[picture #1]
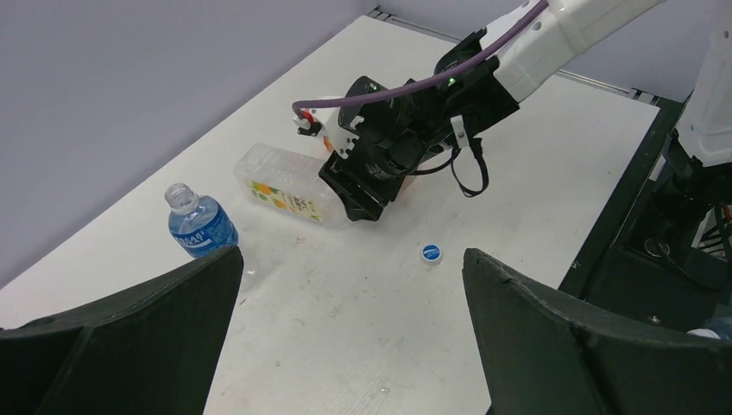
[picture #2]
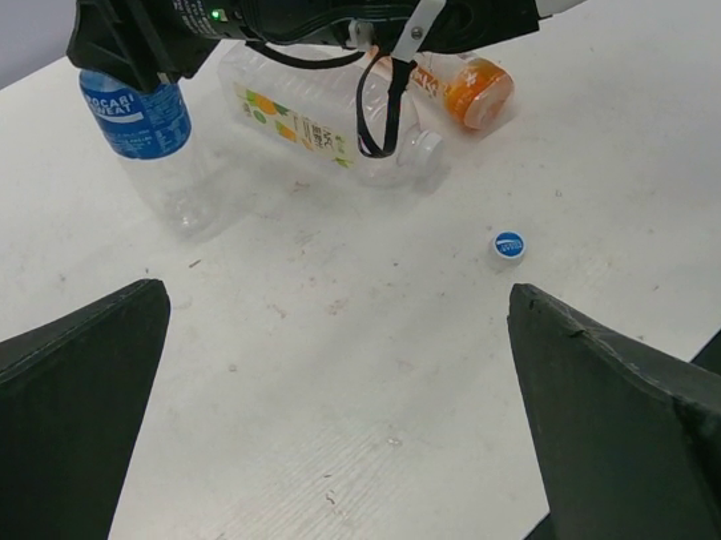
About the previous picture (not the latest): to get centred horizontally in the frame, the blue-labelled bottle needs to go right.
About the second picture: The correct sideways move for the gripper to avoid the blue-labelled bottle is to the right.
